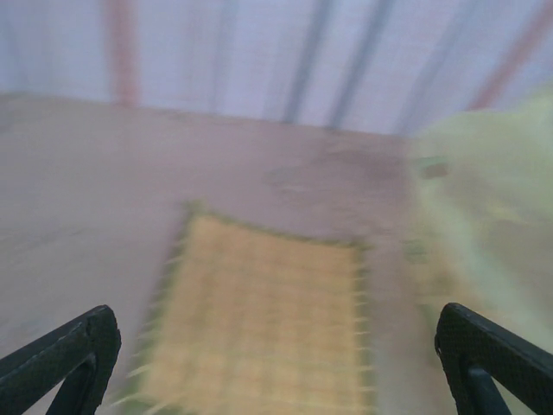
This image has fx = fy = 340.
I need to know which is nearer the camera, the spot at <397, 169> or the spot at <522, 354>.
That would be the spot at <522, 354>.
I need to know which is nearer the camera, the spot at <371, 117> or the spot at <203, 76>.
That would be the spot at <203, 76>.
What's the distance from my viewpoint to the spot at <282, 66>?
Roughly 509mm from the viewpoint.
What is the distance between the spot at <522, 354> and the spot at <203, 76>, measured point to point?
roughly 516mm
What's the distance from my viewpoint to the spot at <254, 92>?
The depth is 536mm.
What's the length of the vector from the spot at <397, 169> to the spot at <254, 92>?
The distance is about 272mm.
